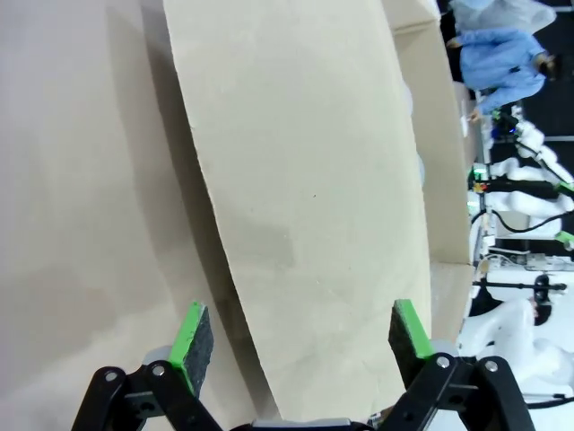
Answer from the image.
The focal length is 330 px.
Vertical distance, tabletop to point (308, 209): 2.2 inches
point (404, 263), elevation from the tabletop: 3.5 inches
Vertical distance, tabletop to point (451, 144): 3.3 inches
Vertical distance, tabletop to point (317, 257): 2.2 inches
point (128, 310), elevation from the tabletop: 0.0 inches
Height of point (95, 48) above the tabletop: 0.0 inches
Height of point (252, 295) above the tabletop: 1.2 inches
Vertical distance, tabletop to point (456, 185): 3.3 inches
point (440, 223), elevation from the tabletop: 2.2 inches
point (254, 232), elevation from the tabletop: 1.5 inches
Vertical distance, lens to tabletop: 6.1 inches
